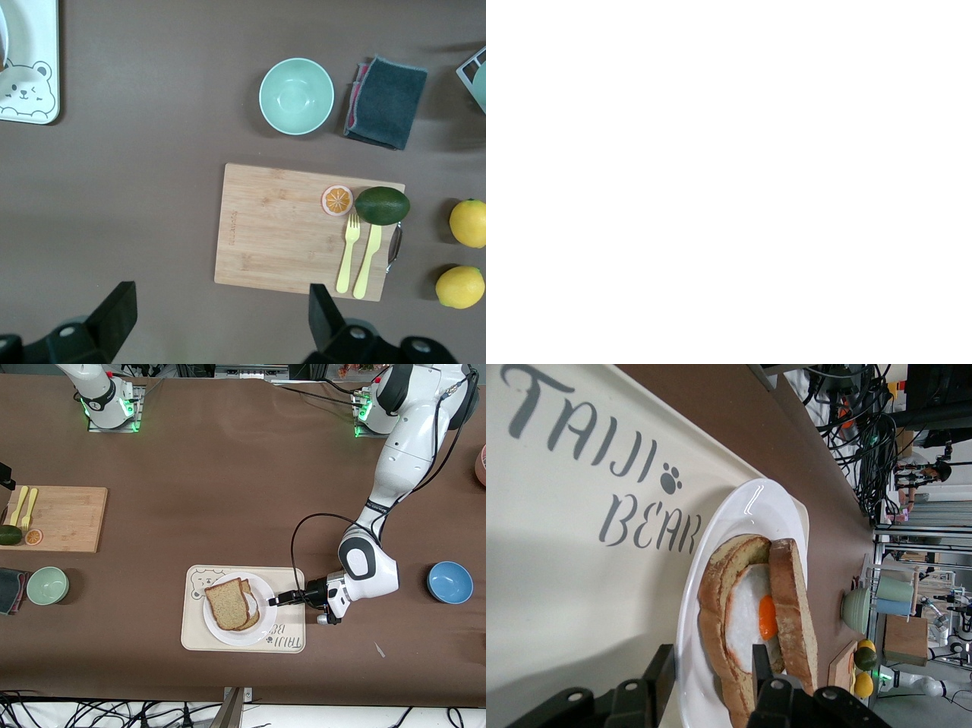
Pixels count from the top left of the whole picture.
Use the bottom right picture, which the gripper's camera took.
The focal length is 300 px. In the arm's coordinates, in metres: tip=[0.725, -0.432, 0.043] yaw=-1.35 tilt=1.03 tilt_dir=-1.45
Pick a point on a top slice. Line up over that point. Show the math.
Top slice: pixel (793, 607)
Spot straight below the gripper: (687, 652)
Gap right in the image ≈ 0.067 m
Gap up in the image ≈ 0.014 m
Image right, in the arm's axes = (cos(yaw), sin(yaw)) = (cos(-1.35), sin(-1.35)) = (0.219, -0.976)
Image up, in the arm's axes = (-sin(yaw), cos(yaw)) = (0.976, 0.219)
Move = gap right × image right + gap up × image up = 0.067 × (0.219, -0.976) + 0.014 × (0.976, 0.219) = (0.028, -0.062) m
Target = tip + move = (0.725, -0.432) + (0.028, -0.062) = (0.753, -0.494) m
Distance to move = √(0.028² + (-0.062)²) = 0.068 m
Already lined up (within 0.02 m)? 0.068 ≥ 0.02, so no
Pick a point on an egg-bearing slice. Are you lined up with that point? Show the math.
Egg-bearing slice: pixel (723, 615)
Spot straight below the gripper: (687, 652)
Gap right in the image ≈ 0.025 m
Gap up in the image ≈ 0.016 m
Image right, in the arm's axes = (cos(yaw), sin(yaw)) = (cos(-1.35), sin(-1.35)) = (0.219, -0.976)
Image up, in the arm's axes = (-sin(yaw), cos(yaw)) = (0.976, 0.219)
Move = gap right × image right + gap up × image up = 0.025 × (0.219, -0.976) + 0.016 × (0.976, 0.219) = (0.021, -0.021) m
Target = tip + move = (0.725, -0.432) + (0.021, -0.021) = (0.746, -0.453) m
Distance to move = √(0.021² + (-0.021)²) = 0.030 m
Lined up (within 0.02 m)? 0.030 ≥ 0.02, so no
